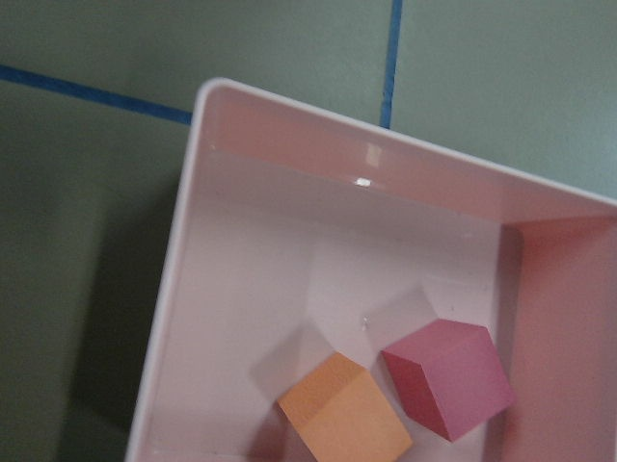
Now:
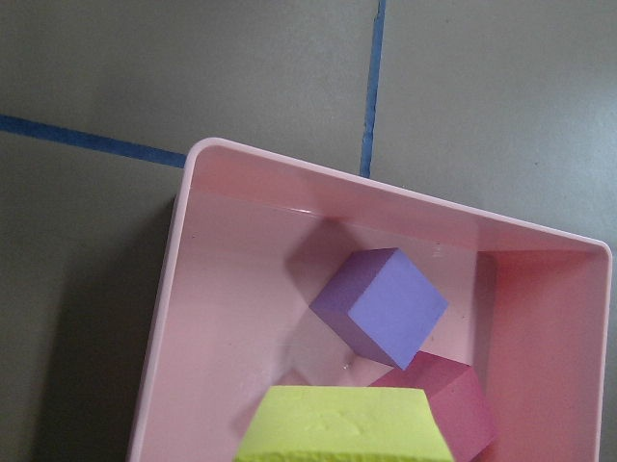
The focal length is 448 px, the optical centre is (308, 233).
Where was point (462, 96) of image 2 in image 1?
[486, 70]
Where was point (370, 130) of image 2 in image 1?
[389, 99]
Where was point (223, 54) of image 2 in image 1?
[248, 27]
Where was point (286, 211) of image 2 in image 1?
[305, 173]
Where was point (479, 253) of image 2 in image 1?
[503, 225]
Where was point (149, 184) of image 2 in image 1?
[178, 142]
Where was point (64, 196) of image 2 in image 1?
[102, 150]
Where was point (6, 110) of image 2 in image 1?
[56, 74]
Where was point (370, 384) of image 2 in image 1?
[387, 346]
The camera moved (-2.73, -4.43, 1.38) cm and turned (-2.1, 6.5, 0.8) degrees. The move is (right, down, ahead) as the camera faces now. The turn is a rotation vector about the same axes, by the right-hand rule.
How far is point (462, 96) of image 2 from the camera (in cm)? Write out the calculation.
In image 1: (486, 70)
Lens distortion: small
With the camera's turn undone = (486, 70) rotated by (2.1, -6.5, -0.8) degrees = (429, 56)
Shift in y = 56 - 96 = -40 px
Pixels from centre = 56 - 233 = -177 px
Depth = (focal length * move down - pixels from centre * move ahead) / shift = (448 * (-4.43) - (-177) * 1.38) / (-40) = (-1984.64 - (-244.26)) / (-40) = -1740.38 / (-40) = 43.5 cm
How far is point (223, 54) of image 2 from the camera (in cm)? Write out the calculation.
In image 1: (248, 27)
Lens distortion: small
With the camera's turn undone = (248, 27) rotated by (2.1, -6.5, -0.8) degrees = (191, 3)
Shift in y = 3 - 54 = -51 px
Pixels from centre = 3 - 233 = -230 px
Depth = (focal length * move down - pixels from centre * move ahead) / shift = (448 * (-4.43) - (-230) * 1.38) / (-51) = (-1984.64 - (-317.4)) / (-51) = -1667.24 / (-51) = 32.7 cm
